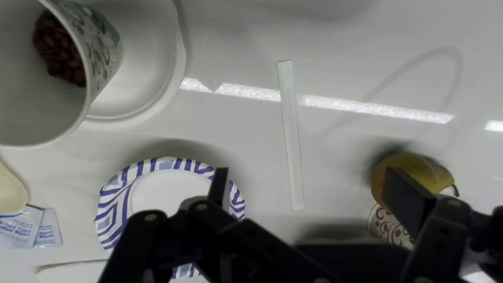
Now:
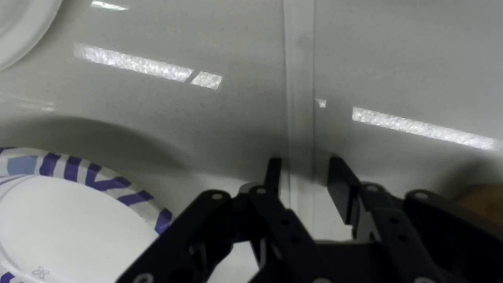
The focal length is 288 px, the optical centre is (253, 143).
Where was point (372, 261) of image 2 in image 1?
on the gripper
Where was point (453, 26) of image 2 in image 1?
[363, 77]
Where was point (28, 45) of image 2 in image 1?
[162, 108]
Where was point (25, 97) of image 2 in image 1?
[151, 131]
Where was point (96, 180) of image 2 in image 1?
[199, 168]
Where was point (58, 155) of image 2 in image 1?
[181, 159]
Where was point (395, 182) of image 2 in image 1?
[345, 157]
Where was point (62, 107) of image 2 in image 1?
[169, 134]
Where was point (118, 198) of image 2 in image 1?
[209, 176]
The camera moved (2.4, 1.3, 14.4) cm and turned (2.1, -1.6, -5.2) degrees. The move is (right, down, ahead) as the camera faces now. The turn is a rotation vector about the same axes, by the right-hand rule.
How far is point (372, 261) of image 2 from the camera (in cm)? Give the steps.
In image 1: it moves with the camera, so can't triangulate
Depth ~ 8.8 cm
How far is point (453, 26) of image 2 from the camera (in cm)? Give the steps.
In image 1: (363, 77)
Lens distortion: small
With the camera's turn undone = (363, 77) rotated by (-2.1, 1.6, 5.2) degrees = (377, 98)
Parallax in x = 377 - 453 = -76 px
Pixels from centre = 377 - 253 = 124 px
Depth = (focal length * move right - pixels from centre * move ahead) / parallax = (288 * 2.4 - 124 * 14.4) / (-76) = (691.2 - 1785.6) / (-76) = -1094.4 / (-76) = 14.4 cm
